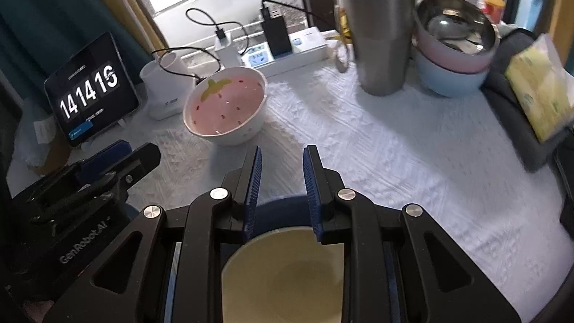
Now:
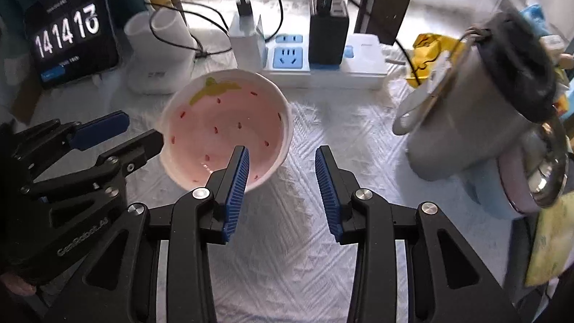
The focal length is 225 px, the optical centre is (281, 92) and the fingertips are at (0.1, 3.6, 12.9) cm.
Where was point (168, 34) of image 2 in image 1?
[174, 68]
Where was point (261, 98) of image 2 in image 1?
[246, 82]
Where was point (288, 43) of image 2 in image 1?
[256, 51]
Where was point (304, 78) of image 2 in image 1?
[272, 67]
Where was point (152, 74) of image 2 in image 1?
[168, 102]
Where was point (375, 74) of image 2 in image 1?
[318, 47]
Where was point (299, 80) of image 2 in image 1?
[270, 70]
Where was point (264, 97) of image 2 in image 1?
[248, 80]
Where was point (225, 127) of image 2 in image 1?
[229, 112]
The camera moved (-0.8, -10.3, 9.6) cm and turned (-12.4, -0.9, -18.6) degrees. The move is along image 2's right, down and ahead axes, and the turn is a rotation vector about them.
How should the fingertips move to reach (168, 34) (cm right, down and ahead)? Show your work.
Match in image 1: (174, 68)
Lens distortion: large, but it mostly cancels out here
With the camera's turn undone = (174, 68) rotated by (12.4, 0.9, 18.6) degrees = (194, -17)
Parallax in y = -17 - 34 = -51 px
Pixels from centre = -17 - 92 = -109 px
Depth = (focal length * move down - pixels from centre * move ahead) / parallax = (225 * (-10.3) - (-109) * 9.6) / (-51) = (-2317.5 - (-1046.4)) / (-51) = -1271.1 / (-51) = 24.9 cm
Right of the camera ~ -14.1 cm
Down from the camera ~ -7.2 cm
From the fingertips = (right, down, depth) - fingertips = (-14.1, -7.2, 24.9) - (0.1, 3.6, 12.9) = (-14.2, -10.8, 12.0) cm
Would the fingertips close on that exact spot? no
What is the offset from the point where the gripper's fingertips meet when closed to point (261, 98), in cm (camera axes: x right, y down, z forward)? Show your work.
Match in image 1: (246, 82)
Lens distortion: small
With the camera's turn undone = (246, 82) rotated by (12.4, 0.9, 18.6) degrees = (262, 22)
Parallax in y = 22 - 98 = -76 px
Pixels from centre = 22 - 92 = -70 px
Depth = (focal length * move down - pixels from centre * move ahead) / parallax = (225 * (-10.3) - (-70) * 9.6) / (-76) = (-2317.5 - (-672)) / (-76) = -1645.5 / (-76) = 21.7 cm
Right of the camera = (x - centre x) * depth / focal length = (261 - 281) * 21.7 / 225 = -1.9 cm
Down from the camera = (y - centre y) * depth / focal length = (98 - 92) * 21.7 / 225 = 0.6 cm
From the fingertips = (right, down, depth) - fingertips = (-1.9, 0.6, 21.7) - (0.1, 3.6, 12.9) = (-2.0, -3.0, 8.8) cm
Would the fingertips close on that exact spot? no
